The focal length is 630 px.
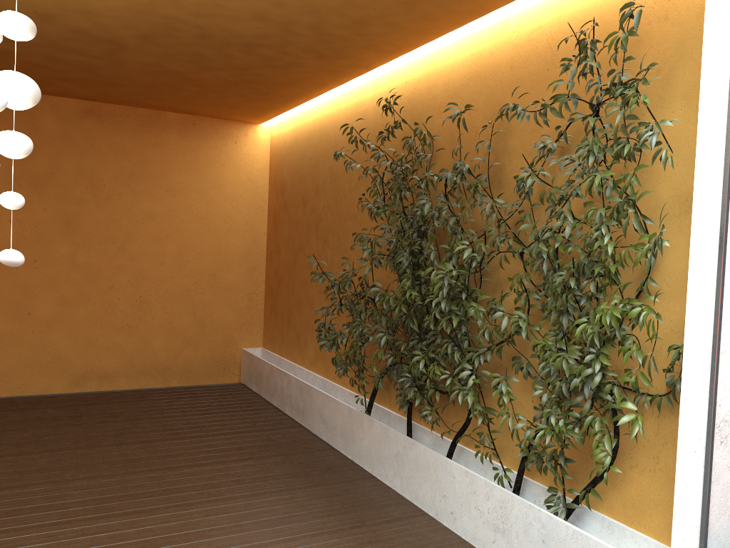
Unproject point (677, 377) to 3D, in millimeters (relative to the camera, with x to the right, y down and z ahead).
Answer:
(1325, 437, 2680)

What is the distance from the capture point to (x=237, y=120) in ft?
23.5

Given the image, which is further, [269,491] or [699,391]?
[269,491]

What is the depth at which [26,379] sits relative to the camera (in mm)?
6334

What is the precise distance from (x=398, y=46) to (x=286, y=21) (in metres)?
0.82

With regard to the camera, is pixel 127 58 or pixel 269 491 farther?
pixel 127 58

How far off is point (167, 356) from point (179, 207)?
64.4 inches

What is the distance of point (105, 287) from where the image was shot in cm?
663

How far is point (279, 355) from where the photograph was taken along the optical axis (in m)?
6.95

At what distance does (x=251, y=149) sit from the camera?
23.9ft

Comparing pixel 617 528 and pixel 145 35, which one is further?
pixel 145 35

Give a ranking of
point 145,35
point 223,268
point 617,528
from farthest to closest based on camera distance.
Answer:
point 223,268 → point 145,35 → point 617,528

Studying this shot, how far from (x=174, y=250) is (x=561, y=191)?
500 centimetres

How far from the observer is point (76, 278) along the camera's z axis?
6.50 m

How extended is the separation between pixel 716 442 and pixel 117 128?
6.16 metres

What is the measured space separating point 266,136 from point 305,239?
1682mm

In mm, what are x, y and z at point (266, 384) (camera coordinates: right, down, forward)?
(-1016, 1149, 6550)

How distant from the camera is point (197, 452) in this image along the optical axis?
4825 mm

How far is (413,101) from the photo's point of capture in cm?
459

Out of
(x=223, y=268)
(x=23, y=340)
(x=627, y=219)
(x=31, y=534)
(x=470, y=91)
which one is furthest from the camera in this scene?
(x=223, y=268)

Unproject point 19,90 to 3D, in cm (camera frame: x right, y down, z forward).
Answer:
(-113, -60, 207)

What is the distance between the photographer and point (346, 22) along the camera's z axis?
12.8ft

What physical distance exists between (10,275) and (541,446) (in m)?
5.42
